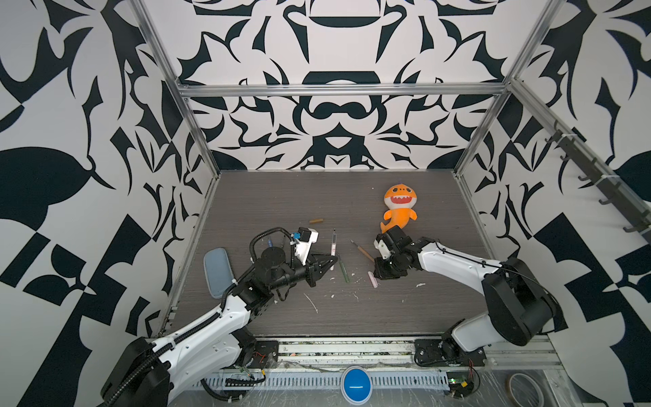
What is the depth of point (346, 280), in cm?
89.7
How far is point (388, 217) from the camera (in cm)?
105.8
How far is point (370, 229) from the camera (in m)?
1.036
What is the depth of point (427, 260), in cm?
61.9
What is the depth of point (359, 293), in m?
0.872
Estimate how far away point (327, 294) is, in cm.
86.7
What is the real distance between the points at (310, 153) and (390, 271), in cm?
67.3
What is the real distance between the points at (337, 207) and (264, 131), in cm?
46.0
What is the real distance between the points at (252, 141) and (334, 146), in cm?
37.2
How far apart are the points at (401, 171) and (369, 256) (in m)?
0.499
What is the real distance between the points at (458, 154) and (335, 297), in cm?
88.3
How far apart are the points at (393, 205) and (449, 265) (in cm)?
49.0
